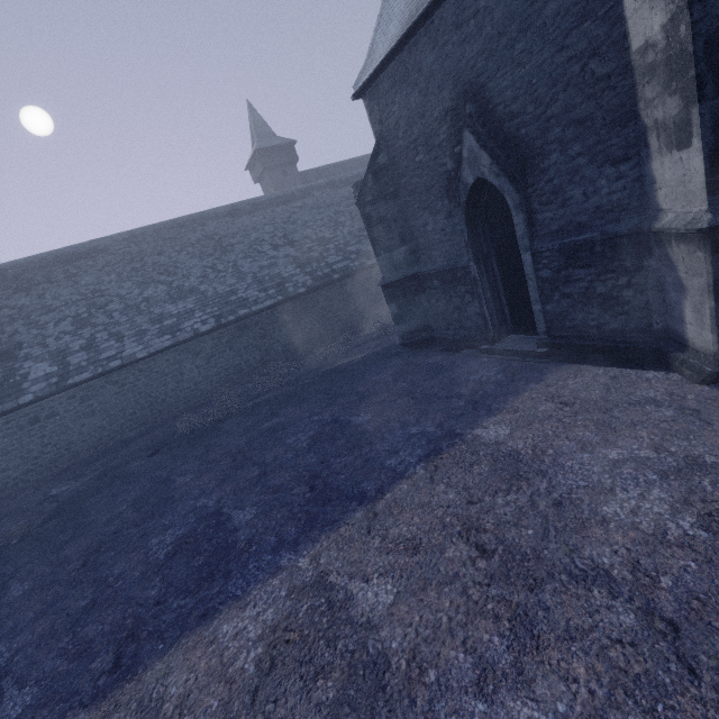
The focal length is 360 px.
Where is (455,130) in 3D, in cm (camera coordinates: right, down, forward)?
(217, -517, 813)

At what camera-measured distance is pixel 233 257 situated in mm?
18953

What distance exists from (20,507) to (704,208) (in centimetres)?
1800

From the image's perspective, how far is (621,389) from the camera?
6.05 m

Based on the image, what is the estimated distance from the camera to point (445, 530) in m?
4.58

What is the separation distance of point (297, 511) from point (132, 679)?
2.72m

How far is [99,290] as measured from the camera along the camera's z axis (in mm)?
16828

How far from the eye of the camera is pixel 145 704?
3.83 metres

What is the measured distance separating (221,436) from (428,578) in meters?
8.53

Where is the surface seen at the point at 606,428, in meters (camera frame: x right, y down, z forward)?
(3.63, 1.02, 5.29)

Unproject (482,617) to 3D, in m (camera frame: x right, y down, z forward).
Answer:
(1.18, 2.48, 3.45)

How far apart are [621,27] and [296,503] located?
29.2 feet

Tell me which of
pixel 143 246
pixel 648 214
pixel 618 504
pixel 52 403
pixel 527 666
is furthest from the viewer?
pixel 143 246

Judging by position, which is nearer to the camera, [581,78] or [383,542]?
[383,542]

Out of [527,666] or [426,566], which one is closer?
[527,666]

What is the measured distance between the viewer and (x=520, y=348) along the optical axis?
8.62 m

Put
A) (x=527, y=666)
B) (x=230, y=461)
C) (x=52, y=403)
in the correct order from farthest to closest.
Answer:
(x=52, y=403)
(x=230, y=461)
(x=527, y=666)

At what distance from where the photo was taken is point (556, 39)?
5.90 m

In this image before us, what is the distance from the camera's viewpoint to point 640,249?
594 cm

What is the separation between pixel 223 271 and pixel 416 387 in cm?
1333

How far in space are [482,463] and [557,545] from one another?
1740 mm

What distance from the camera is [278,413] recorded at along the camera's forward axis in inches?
436

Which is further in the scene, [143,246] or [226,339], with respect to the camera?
[143,246]
